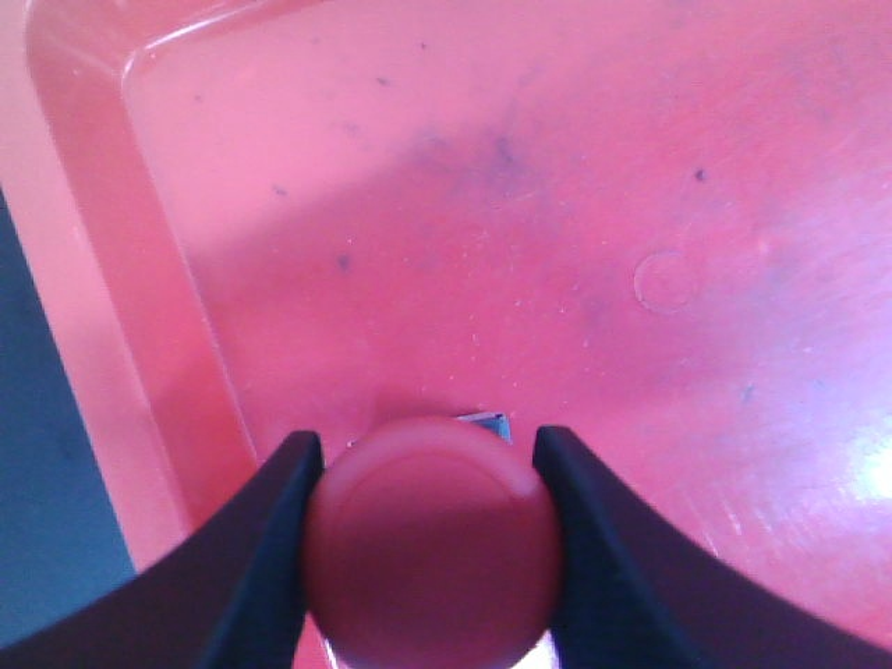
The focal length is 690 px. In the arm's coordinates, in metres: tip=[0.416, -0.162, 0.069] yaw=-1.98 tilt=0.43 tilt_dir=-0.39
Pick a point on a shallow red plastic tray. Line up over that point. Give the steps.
Shallow red plastic tray: at (339, 216)
Where the gripper would land: (435, 476)
Gap right in the image ≈ -0.026 m
Gap up in the image ≈ 0.057 m
Image right, in the arm's axes = (cos(yaw), sin(yaw)) = (cos(-1.98), sin(-1.98)) = (-0.398, -0.917)
Image up, in the arm's axes = (-sin(yaw), cos(yaw)) = (0.917, -0.398)
Move = gap right * image right + gap up * image up = -0.026 * (-0.398, -0.917) + 0.057 * (0.917, -0.398) = (0.063, 0.001) m
New position = tip + move = (0.416, -0.162) + (0.063, 0.001) = (0.479, -0.161) m
Length of the move = sqrt(0.063^2 + 0.001^2) = 0.063 m
Lined up before the move (within 0.02 m)? 0.063 >= 0.02, so no
